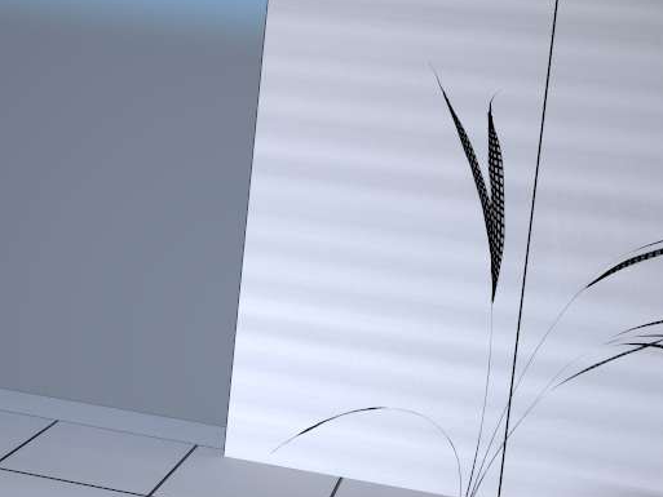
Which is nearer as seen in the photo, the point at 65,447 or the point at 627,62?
the point at 627,62

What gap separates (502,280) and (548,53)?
85cm

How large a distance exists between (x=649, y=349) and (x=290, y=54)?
1697 mm

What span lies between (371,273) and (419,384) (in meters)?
0.45

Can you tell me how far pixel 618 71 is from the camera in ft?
13.4

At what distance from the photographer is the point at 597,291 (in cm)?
421

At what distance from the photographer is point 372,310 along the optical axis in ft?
14.3

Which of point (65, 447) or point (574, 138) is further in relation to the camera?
point (65, 447)

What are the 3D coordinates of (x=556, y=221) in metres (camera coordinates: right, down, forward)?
(0.82, -0.10, 4.20)

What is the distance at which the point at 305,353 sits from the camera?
443cm

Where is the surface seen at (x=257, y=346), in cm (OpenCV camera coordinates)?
(-29, 38, 446)

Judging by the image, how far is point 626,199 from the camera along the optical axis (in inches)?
163

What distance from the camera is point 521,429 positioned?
4.33 m

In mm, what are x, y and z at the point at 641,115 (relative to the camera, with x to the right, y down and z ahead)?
(1102, -477, 4098)

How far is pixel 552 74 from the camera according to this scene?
13.6 feet

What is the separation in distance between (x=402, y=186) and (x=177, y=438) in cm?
141

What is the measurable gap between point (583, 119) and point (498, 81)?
332 millimetres

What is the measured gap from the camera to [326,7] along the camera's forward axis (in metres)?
4.24

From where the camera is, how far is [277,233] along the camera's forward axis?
14.4 ft

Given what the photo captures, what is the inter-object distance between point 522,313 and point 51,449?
1861 mm
